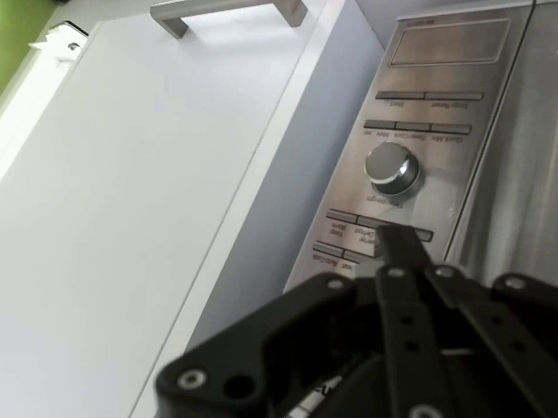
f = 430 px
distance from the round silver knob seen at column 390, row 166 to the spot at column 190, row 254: 155 mm
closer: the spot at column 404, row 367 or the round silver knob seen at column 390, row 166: the spot at column 404, row 367
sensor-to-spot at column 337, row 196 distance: 257 mm
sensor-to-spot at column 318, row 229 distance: 257 mm
